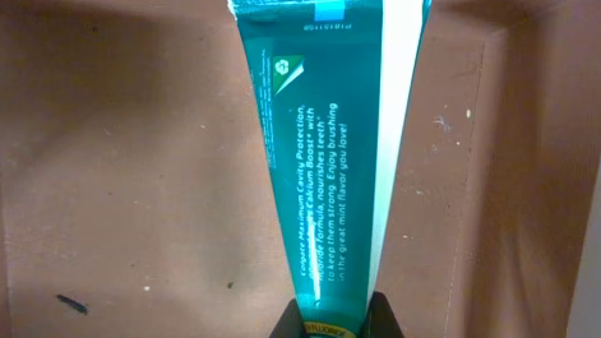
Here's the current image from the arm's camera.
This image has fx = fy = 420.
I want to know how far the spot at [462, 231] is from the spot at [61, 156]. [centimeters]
16.4cm
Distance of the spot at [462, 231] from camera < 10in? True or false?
true
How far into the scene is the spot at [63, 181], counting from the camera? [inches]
6.9in
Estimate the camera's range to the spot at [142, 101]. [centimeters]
16.5cm
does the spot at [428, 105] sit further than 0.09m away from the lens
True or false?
true
